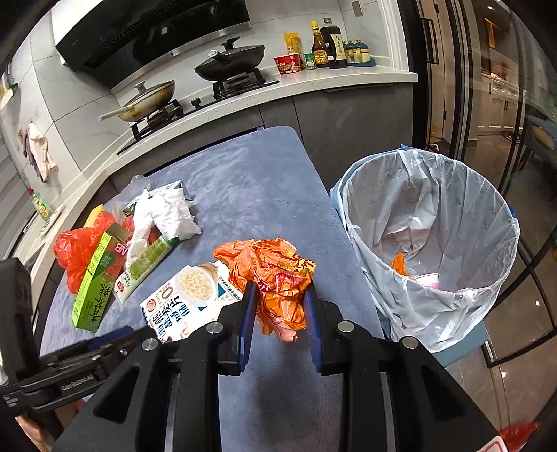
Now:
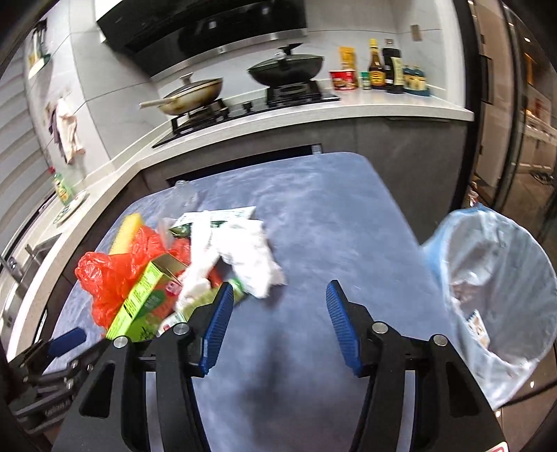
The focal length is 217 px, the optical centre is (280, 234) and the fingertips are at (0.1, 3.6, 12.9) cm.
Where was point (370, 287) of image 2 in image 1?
[268, 224]
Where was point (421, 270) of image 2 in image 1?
[324, 206]
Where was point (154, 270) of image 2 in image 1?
[106, 236]
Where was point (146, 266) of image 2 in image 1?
[101, 235]
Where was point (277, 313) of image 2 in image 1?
[193, 256]
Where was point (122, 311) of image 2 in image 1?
[86, 273]
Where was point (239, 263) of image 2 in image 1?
[162, 220]
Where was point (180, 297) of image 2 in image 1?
[127, 257]
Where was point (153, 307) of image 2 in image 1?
[106, 266]
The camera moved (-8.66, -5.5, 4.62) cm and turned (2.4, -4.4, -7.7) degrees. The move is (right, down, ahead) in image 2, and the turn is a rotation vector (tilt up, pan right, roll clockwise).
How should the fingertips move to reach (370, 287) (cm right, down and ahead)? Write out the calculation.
Same point in image 1: (268, 224)
Lens distortion: too large to triangulate
Depth by eye ≈ 20.4 cm
Right of the camera ≈ 9.3 cm
Down from the camera ≈ 5.5 cm
Offset = (right, down, depth) - fingertips = (9.3, 5.5, 20.4) - (0.1, 3.6, 12.9) = (9.2, 1.9, 7.5) cm
Between the fingers? no
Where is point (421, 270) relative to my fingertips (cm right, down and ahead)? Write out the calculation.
Same point in image 1: (324, 206)
Lens distortion: too large to triangulate
Depth by eye ≈ 20.0 cm
Right of the camera ≈ 15.7 cm
Down from the camera ≈ 4.0 cm
Offset = (right, down, depth) - fingertips = (15.7, 4.0, 20.0) - (0.1, 3.6, 12.9) = (15.6, 0.4, 7.1) cm
Between the fingers? no
